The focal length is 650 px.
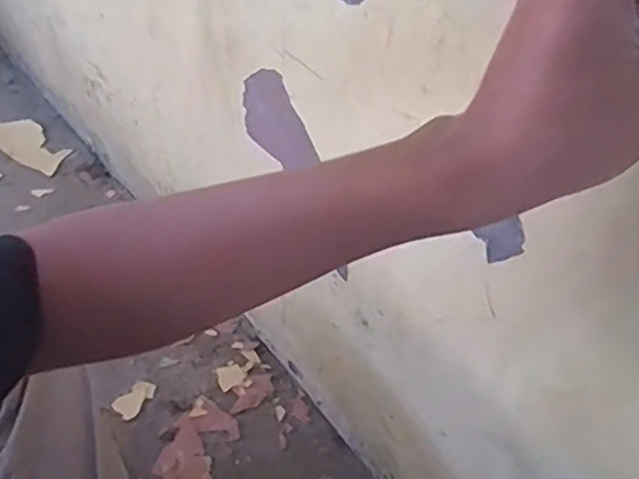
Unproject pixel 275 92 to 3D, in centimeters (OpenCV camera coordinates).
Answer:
(-3.7, -12.3, 54.7)

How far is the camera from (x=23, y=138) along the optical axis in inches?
44.86

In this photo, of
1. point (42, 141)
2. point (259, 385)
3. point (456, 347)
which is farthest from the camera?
point (42, 141)

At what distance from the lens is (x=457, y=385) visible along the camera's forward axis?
51.9 cm

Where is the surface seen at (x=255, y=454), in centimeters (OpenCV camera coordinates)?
(-7.3, 24.4, 74.0)

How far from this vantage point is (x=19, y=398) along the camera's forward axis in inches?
21.21

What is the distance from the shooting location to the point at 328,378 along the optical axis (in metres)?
0.741

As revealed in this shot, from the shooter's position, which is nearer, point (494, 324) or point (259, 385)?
point (494, 324)

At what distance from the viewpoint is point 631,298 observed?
348 mm

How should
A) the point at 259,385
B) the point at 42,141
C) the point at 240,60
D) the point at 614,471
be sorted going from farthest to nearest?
the point at 42,141, the point at 259,385, the point at 240,60, the point at 614,471

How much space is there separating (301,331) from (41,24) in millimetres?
664

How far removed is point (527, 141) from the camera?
0.808 ft

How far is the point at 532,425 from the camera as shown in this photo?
464 millimetres

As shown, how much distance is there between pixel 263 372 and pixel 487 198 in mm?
584

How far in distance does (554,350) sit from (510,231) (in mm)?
82

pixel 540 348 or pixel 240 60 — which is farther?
pixel 240 60

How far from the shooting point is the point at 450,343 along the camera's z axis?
498 mm

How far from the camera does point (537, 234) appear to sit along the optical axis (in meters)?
0.383

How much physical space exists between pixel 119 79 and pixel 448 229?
69.3cm

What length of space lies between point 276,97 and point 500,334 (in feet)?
0.859

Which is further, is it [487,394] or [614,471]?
[487,394]

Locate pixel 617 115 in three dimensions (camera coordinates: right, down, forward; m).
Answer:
(0.103, -0.043, 0.232)

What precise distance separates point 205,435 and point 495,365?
40.3 cm
